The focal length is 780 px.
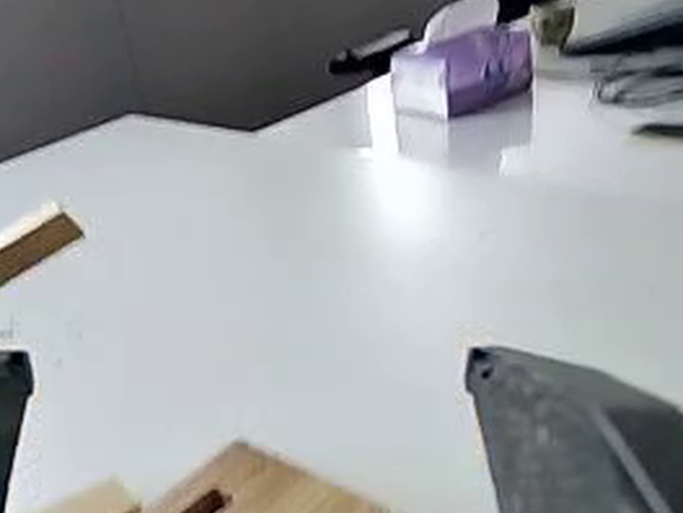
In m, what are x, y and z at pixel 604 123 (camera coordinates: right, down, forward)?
(0.233, -0.117, 0.739)

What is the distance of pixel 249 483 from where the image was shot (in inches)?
12.65

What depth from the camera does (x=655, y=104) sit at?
2.484ft

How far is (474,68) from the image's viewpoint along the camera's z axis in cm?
83.0

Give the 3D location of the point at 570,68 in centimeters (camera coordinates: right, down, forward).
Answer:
(24.7, -20.2, 90.0)

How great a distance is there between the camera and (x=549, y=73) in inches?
35.19

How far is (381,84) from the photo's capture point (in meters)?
0.983

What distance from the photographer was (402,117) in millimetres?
854

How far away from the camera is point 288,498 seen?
12.19 inches

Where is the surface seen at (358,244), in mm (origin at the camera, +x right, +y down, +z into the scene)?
(12, -8, 590)

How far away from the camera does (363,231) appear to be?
60.8cm

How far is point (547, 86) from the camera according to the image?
86.0 centimetres
